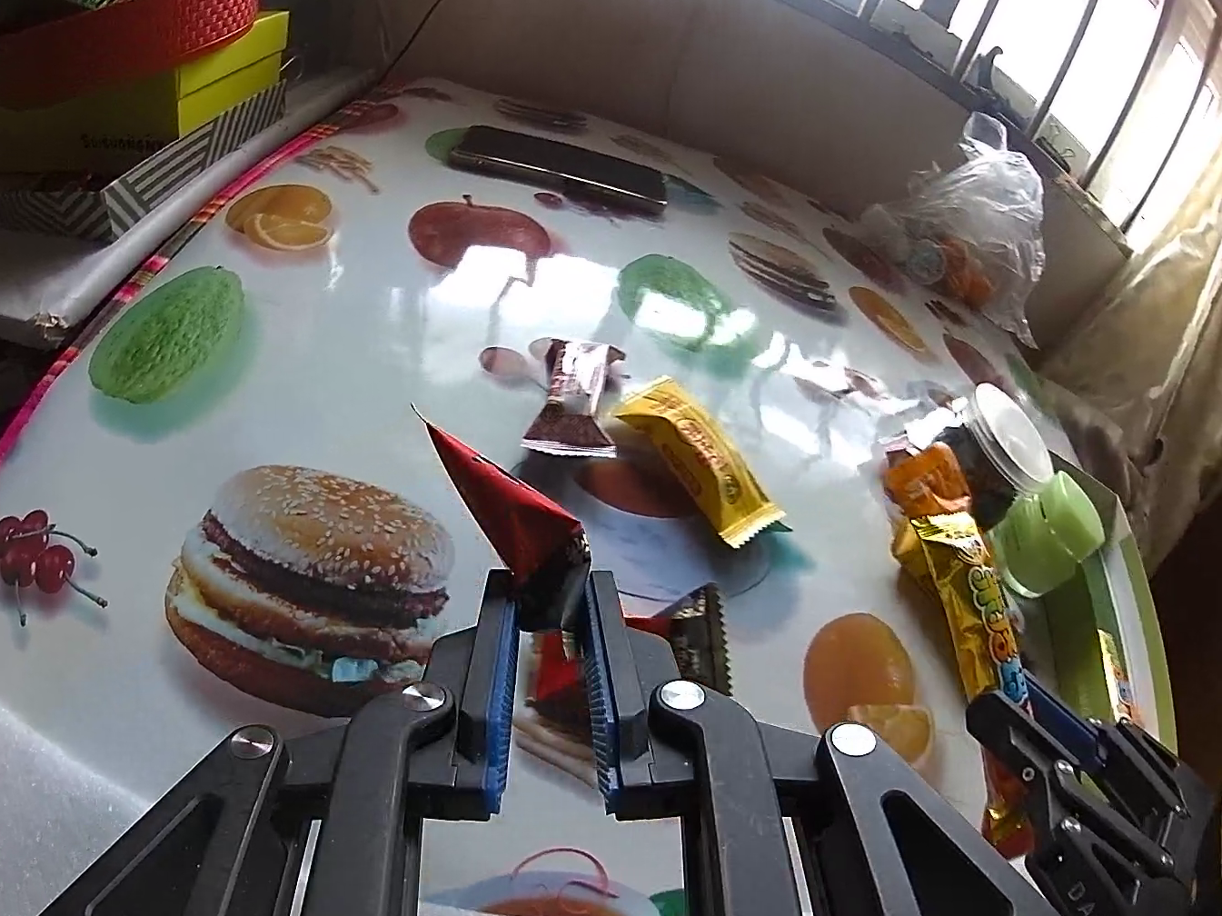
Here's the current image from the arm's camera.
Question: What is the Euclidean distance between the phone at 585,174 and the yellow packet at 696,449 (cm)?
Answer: ~25.9 centimetres.

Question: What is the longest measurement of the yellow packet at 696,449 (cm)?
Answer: ~7.8 centimetres.

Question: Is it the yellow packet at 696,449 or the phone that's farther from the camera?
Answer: The phone.

